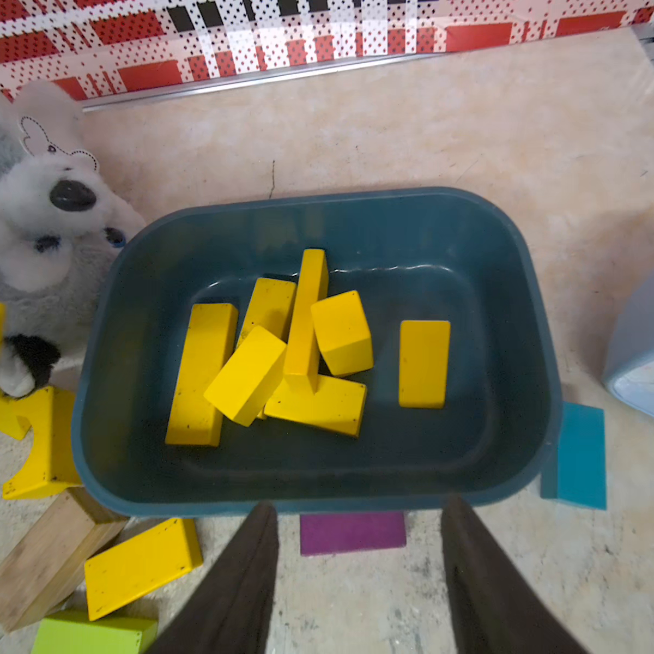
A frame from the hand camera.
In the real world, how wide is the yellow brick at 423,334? 2.9 cm.
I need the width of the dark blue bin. 16.4 cm.
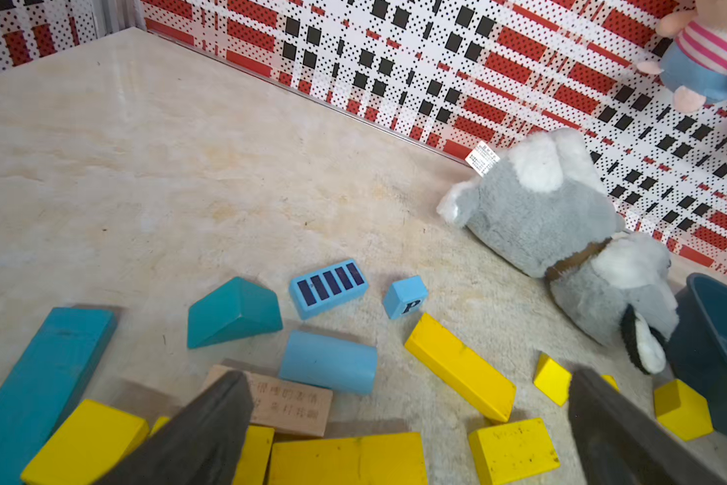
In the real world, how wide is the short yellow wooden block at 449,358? 3.1 cm.
